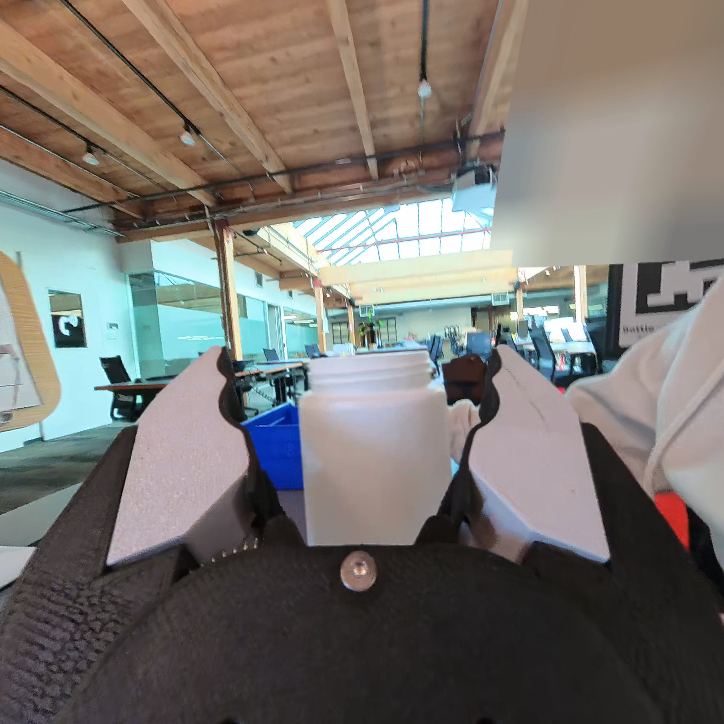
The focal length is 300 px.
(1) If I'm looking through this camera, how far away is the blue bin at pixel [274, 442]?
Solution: 44.9 centimeters
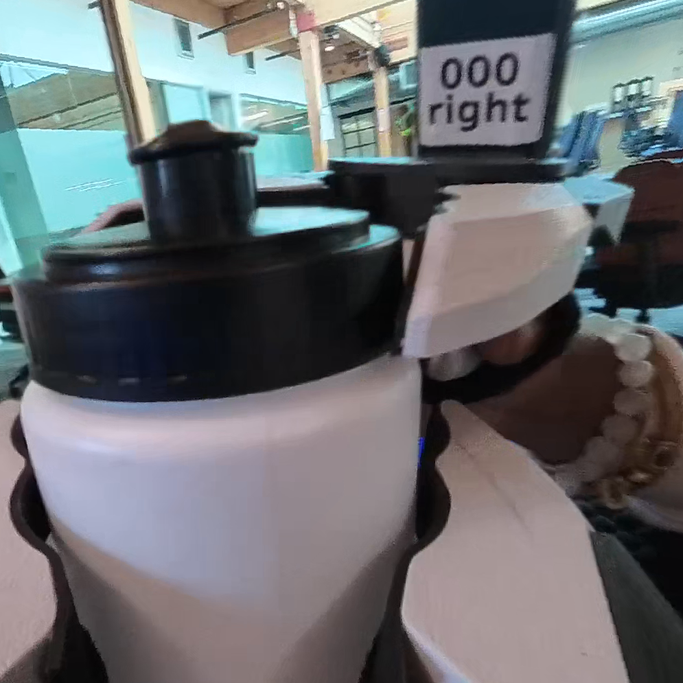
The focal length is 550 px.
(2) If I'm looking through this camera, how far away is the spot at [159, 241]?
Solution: 7.4 centimeters
